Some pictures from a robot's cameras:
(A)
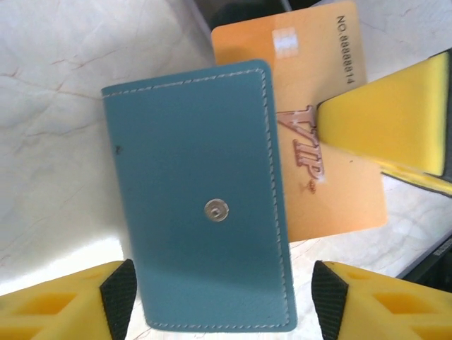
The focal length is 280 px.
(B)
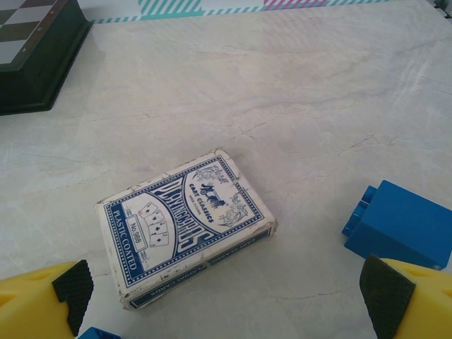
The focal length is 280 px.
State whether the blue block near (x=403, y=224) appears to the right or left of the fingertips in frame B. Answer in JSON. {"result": "right"}
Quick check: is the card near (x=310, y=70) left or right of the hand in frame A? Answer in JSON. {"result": "right"}
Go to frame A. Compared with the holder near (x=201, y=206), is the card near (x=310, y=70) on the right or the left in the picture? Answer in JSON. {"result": "right"}
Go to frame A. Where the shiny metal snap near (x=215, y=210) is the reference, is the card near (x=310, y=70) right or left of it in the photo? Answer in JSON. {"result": "right"}
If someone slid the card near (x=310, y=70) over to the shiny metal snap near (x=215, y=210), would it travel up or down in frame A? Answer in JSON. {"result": "down"}
